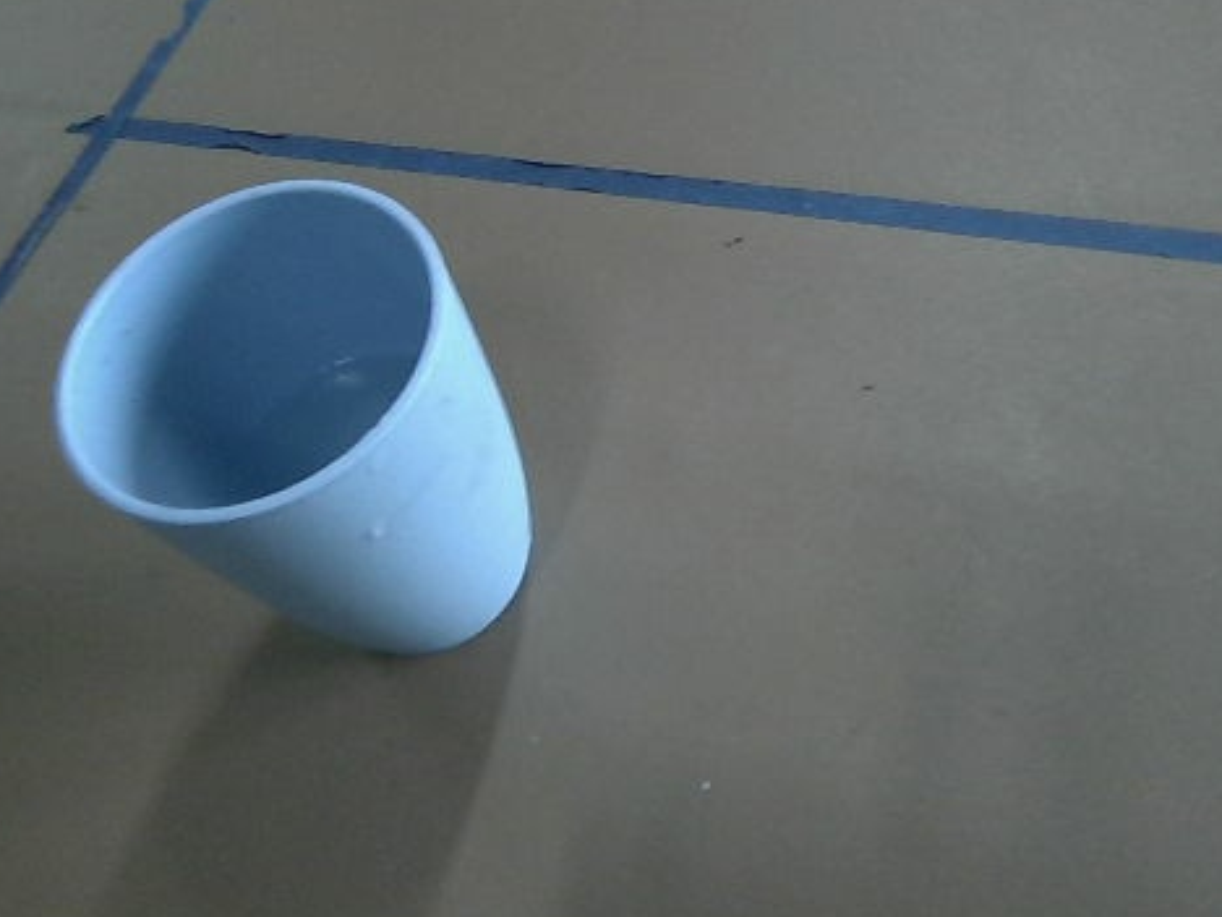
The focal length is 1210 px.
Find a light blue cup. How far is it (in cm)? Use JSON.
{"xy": [278, 395], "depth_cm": 29.3}
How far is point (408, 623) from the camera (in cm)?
27.8
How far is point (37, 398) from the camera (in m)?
0.38
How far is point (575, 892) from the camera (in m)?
0.27
